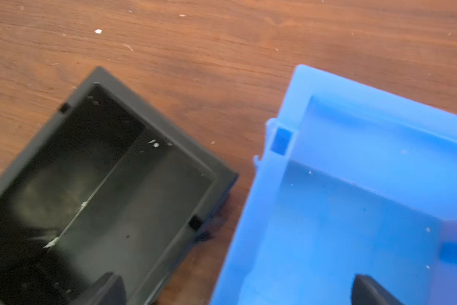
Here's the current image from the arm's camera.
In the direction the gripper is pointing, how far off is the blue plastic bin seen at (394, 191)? 8.7 centimeters ahead.
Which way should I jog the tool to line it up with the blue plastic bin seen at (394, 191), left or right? I'd say right.
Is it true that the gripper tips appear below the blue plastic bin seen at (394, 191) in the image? Yes.
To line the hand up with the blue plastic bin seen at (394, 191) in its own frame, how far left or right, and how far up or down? The gripper should go 12.0 centimeters right and 2.8 centimeters down.
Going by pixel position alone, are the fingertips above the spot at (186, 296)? Yes.
